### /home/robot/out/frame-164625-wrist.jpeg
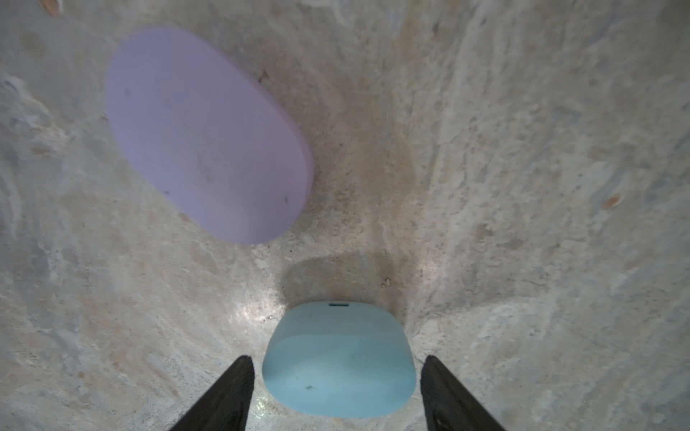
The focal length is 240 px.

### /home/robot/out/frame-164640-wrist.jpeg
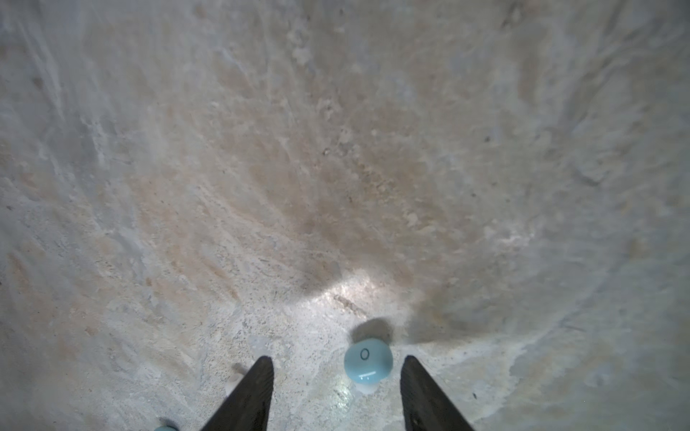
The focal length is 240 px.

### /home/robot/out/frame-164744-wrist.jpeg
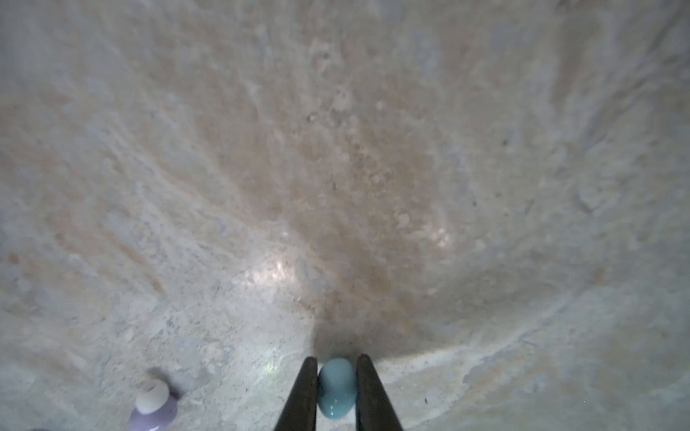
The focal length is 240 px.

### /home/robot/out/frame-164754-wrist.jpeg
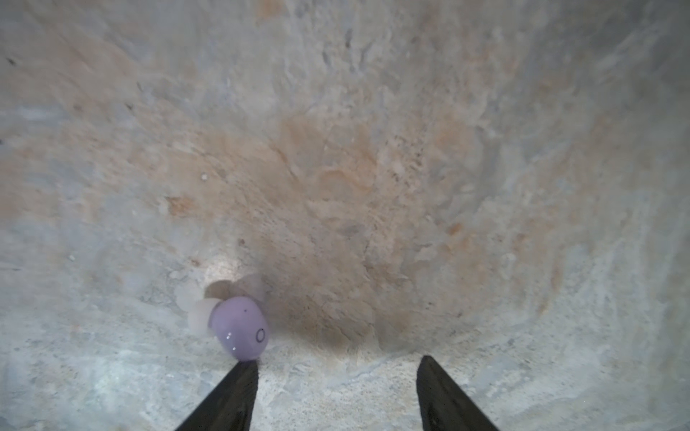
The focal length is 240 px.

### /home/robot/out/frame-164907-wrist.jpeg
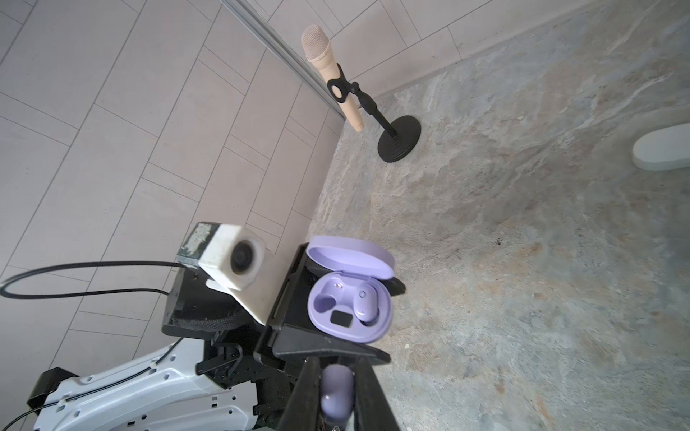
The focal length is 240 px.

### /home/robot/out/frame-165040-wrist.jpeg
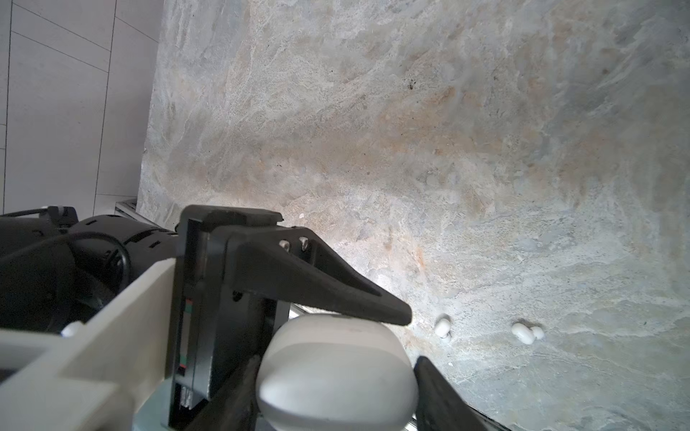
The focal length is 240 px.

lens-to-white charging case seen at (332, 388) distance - 8.2 centimeters.
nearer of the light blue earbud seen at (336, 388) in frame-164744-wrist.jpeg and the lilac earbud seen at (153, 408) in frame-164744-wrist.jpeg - The light blue earbud.
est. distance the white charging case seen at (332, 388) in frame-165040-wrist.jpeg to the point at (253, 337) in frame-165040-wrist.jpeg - 6.3 centimeters.
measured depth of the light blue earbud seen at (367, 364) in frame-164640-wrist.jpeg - 9.9 centimeters.
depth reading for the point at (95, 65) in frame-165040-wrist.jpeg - 46.9 centimeters.
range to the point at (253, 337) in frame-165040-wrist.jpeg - 12.9 centimeters.
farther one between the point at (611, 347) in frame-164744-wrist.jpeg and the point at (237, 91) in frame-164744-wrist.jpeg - The point at (611, 347) in frame-164744-wrist.jpeg.
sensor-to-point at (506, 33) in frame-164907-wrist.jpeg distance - 49.2 centimeters.
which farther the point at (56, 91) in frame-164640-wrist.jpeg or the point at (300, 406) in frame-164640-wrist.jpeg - The point at (300, 406) in frame-164640-wrist.jpeg.
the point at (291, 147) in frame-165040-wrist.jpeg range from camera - 37.3 centimeters.
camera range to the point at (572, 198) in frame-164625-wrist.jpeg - 8.7 centimeters.
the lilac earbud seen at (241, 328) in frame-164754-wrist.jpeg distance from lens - 8.7 centimeters.
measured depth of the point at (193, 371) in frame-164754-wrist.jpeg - 9.9 centimeters.
